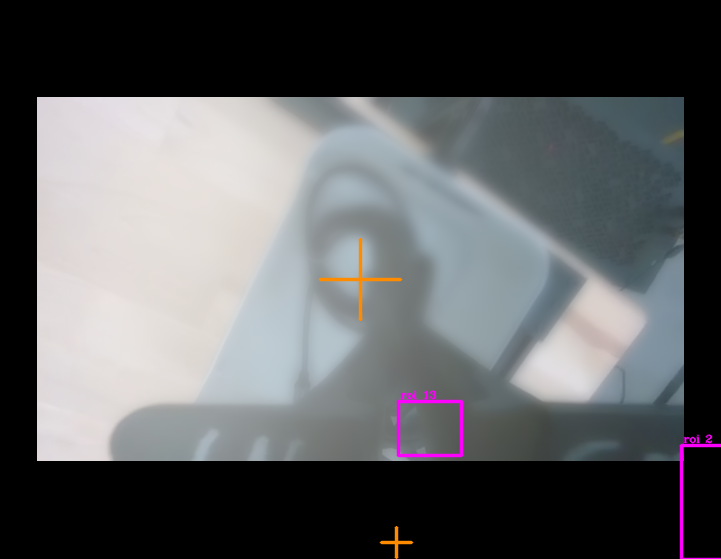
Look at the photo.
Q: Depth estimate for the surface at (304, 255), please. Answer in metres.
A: 0.225
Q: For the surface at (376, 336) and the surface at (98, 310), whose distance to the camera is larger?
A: surface at (98, 310)
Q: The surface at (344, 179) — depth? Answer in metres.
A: 0.211
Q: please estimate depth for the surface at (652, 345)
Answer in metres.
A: 1.283
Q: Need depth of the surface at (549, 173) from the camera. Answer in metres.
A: 0.525
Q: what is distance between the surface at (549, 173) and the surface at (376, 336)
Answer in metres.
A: 0.557
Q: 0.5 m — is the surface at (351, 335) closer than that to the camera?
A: Yes
